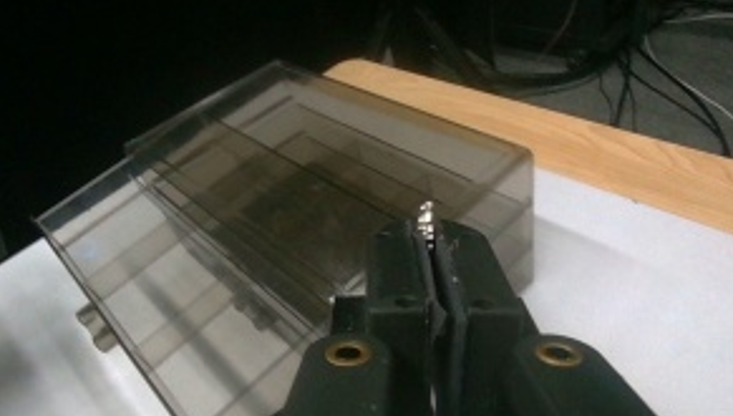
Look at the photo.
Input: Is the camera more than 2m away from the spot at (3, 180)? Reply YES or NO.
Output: NO
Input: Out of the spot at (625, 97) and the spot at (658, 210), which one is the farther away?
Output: spot at (625, 97)
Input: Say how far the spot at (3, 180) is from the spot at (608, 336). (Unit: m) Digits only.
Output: 1.265
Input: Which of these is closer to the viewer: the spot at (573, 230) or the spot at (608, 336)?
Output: spot at (608, 336)
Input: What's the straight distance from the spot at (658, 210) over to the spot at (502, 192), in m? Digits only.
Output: 0.158
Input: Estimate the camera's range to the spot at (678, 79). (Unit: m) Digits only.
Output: 1.537
